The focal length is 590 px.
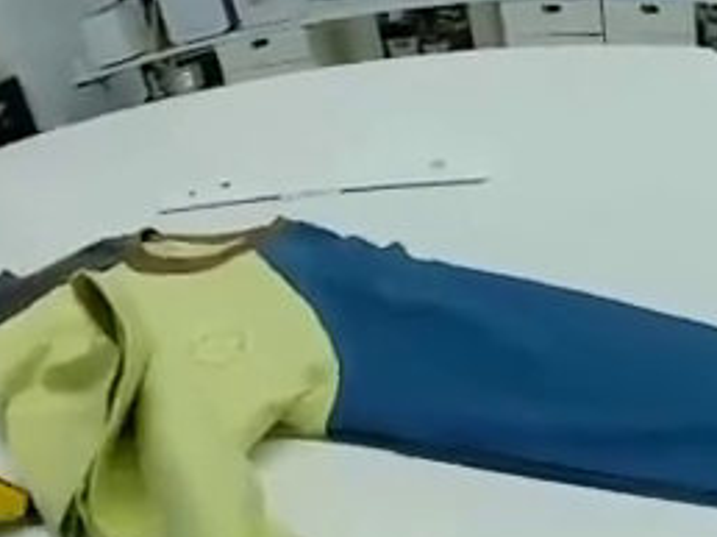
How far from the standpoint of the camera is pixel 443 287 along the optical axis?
0.32m

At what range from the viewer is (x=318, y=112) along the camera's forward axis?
73.3cm

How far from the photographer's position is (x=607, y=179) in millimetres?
425

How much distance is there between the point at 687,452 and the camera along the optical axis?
0.20 m

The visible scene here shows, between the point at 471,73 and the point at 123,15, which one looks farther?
the point at 123,15

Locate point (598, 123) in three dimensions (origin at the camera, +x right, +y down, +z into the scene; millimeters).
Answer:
(244, -147, 545)

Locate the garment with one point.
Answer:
[176,374]

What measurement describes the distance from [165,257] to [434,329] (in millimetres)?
218

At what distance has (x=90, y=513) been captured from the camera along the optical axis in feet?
0.61

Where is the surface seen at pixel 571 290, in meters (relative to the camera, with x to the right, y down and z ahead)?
(0.115, 0.010, 0.302)

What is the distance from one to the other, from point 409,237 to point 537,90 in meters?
0.41

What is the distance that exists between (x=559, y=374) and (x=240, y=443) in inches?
5.55

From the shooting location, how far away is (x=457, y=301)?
305 millimetres

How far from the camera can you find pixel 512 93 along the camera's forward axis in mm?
684

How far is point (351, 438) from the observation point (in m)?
0.24

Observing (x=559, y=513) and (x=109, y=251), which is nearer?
(x=559, y=513)

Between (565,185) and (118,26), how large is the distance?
2.33 m

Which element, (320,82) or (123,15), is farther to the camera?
(123,15)
